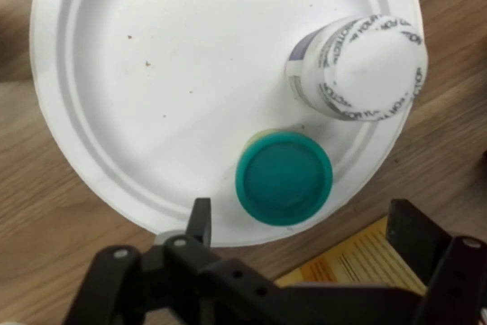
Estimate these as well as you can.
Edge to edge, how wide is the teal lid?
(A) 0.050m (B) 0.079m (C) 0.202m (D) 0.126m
A
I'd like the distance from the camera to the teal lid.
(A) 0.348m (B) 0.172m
B
